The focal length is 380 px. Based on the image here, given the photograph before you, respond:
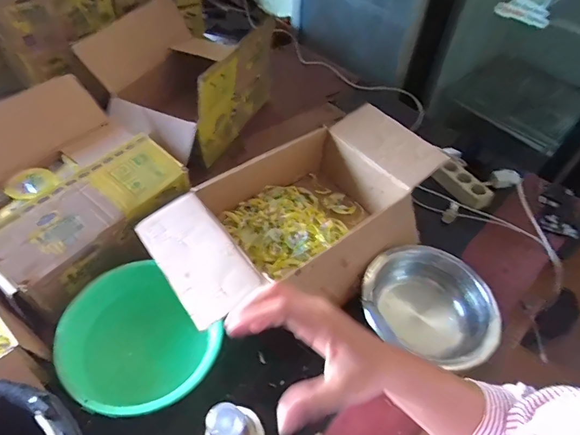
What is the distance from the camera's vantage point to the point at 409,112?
1.171 metres

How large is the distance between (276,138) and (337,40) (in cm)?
55.3

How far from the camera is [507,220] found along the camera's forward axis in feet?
2.760

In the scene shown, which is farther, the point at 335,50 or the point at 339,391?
the point at 335,50

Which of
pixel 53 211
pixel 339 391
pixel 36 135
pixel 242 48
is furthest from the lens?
pixel 242 48

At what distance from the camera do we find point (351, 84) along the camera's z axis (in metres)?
1.218

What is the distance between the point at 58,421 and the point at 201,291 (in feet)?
0.810

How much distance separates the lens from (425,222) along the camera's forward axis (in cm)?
88.9

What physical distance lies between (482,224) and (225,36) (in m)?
1.238

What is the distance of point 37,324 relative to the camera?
0.631m

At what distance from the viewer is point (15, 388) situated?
1.268 feet

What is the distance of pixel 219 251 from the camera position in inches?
24.23

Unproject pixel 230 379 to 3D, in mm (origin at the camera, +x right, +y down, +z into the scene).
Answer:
(-94, 257, 612)

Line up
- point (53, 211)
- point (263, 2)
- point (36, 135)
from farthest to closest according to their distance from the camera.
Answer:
1. point (263, 2)
2. point (36, 135)
3. point (53, 211)

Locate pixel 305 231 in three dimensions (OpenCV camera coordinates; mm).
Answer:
(30, 27, 737)

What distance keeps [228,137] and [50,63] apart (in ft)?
1.418

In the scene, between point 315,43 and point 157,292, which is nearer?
point 157,292

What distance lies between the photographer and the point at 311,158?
2.840ft

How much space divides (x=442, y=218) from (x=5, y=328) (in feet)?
2.711

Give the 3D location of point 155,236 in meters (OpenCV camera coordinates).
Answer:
(-0.223, 0.031, 0.638)

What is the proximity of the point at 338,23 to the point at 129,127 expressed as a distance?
952 millimetres

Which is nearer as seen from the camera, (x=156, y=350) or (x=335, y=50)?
(x=156, y=350)

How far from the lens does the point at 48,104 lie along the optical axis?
769mm
